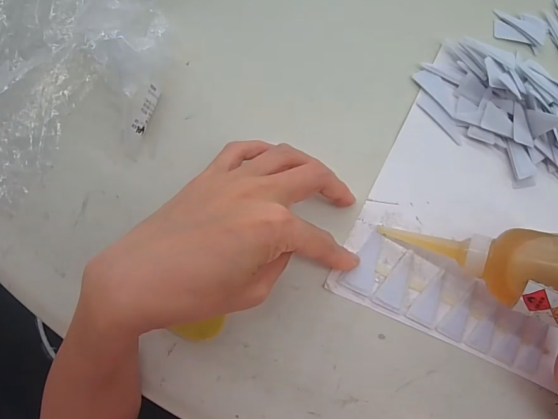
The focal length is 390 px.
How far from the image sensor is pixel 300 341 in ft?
0.878

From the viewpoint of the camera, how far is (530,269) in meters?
0.198

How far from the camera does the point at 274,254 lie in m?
0.202

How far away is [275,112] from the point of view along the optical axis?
29.3 centimetres

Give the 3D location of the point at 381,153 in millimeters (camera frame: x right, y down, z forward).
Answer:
(77, -43, 287)

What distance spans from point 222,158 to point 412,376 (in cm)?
21.0

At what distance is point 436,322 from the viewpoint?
0.872 ft

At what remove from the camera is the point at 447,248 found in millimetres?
245

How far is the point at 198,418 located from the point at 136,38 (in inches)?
11.44

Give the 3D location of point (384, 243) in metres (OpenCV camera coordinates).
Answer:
(0.077, 0.025, 0.275)

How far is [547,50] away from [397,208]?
0.819 ft

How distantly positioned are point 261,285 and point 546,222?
0.254m

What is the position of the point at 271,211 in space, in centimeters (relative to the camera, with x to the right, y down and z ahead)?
(-0.4, 0.1, 20.1)

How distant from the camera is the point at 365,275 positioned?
10.72 inches

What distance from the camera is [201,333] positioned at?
26.6 cm

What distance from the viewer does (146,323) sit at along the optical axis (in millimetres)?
187
